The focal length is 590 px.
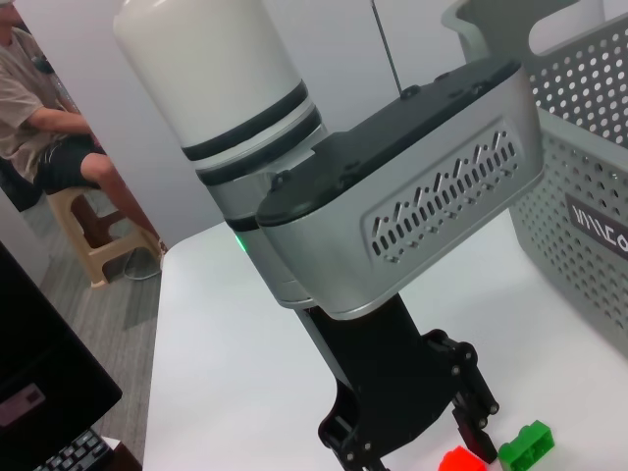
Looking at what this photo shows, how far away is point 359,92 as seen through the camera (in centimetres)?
76.0

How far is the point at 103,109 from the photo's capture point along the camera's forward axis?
0.76m

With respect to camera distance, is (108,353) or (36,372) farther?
(108,353)

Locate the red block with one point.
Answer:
[461,459]

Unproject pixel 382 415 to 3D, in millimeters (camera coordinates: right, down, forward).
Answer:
(28, 81, 272)

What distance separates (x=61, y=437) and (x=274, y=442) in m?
0.38

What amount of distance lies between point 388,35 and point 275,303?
0.38 metres

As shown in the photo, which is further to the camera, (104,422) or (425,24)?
(104,422)

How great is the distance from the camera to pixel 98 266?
2325 mm

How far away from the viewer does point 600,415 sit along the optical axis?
1.112ft

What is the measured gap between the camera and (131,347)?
6.246ft

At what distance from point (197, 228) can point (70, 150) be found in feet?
5.03

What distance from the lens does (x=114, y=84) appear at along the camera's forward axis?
744 mm

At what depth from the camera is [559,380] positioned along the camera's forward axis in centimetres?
36.8

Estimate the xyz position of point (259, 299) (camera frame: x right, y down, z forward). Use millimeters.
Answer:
(-58, 58, 563)

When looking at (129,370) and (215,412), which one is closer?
(215,412)

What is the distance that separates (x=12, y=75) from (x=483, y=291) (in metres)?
2.03

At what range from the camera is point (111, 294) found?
7.397ft
